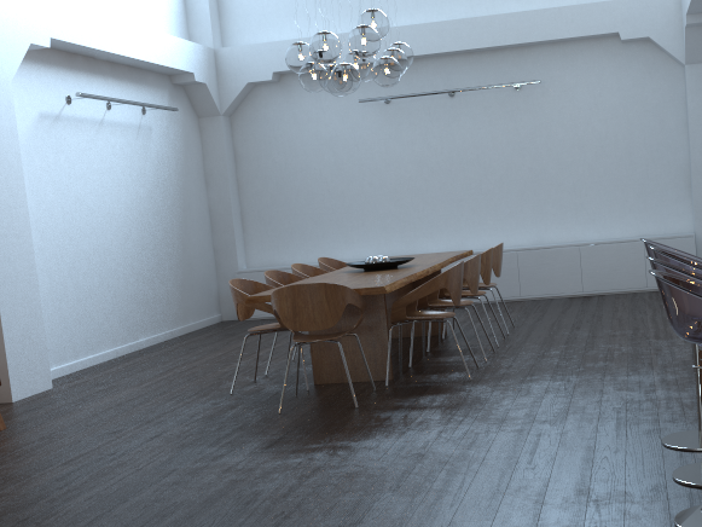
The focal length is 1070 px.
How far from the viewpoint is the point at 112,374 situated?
9753 millimetres

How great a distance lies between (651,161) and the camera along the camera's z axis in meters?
12.6

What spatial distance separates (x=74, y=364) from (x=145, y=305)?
5.48 ft

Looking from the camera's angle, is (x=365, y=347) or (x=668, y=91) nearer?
(x=365, y=347)

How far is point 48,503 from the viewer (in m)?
5.28

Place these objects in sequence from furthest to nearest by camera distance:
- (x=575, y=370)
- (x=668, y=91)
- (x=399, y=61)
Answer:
1. (x=668, y=91)
2. (x=399, y=61)
3. (x=575, y=370)

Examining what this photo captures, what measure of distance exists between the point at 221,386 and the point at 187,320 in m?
4.45

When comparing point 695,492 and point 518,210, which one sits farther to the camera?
point 518,210

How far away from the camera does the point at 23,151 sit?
975 centimetres

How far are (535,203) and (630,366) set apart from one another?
575 cm

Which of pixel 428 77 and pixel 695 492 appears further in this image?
pixel 428 77

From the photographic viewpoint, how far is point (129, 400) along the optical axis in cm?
816

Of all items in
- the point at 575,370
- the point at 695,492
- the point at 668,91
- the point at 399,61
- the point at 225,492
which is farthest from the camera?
the point at 668,91

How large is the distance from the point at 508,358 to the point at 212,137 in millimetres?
6461

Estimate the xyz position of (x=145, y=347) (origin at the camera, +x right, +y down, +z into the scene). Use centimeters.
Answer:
(-218, 90, 1161)

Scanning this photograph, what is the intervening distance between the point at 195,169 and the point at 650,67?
18.4ft

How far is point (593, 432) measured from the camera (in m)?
5.53

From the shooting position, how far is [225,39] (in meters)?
13.8

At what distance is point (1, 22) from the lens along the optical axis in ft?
29.8

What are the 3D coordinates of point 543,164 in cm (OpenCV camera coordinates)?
(232, -119, 1288)

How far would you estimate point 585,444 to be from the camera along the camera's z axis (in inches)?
208

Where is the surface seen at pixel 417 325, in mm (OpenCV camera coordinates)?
(636, 596, 10221)

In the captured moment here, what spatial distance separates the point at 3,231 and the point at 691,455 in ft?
19.5
